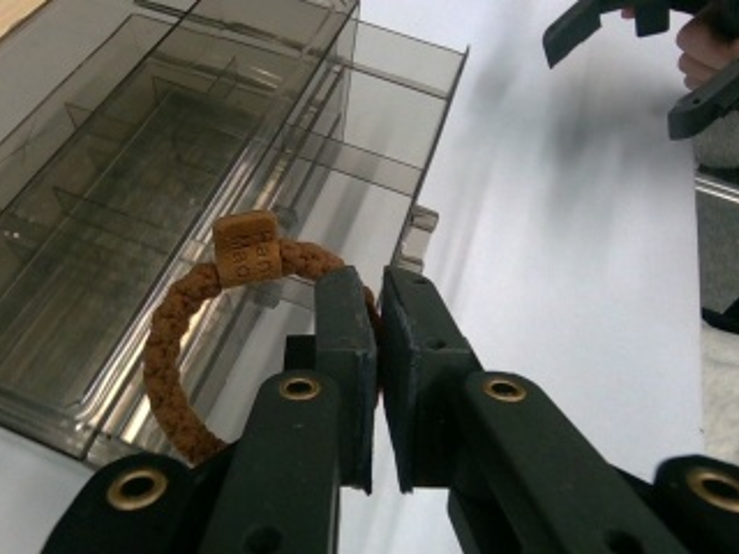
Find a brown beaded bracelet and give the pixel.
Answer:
(183, 335)

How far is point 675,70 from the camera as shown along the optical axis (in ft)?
1.431

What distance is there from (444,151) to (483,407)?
0.991ft

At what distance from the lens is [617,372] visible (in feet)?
0.928

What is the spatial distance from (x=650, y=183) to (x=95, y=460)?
14.68 inches

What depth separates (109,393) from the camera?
5.24 inches

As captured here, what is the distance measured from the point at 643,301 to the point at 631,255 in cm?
3.3

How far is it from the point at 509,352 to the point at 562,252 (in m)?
0.082

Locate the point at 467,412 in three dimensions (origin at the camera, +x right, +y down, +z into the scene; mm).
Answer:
(13, 19, 71)

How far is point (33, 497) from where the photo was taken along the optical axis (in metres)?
0.204

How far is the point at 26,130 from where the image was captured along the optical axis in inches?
8.71

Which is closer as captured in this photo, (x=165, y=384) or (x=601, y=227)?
(x=165, y=384)

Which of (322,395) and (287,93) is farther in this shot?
(287,93)

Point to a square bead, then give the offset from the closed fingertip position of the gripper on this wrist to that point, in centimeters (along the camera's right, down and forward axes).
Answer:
(245, 248), offset (-2.4, -1.3, -1.5)

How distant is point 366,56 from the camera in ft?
0.838

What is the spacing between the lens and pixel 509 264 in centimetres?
30.9

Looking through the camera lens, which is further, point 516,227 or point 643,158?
point 643,158

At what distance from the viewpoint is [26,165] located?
0.727 feet

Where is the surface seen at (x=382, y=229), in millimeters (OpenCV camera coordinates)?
(7, -29, 309)
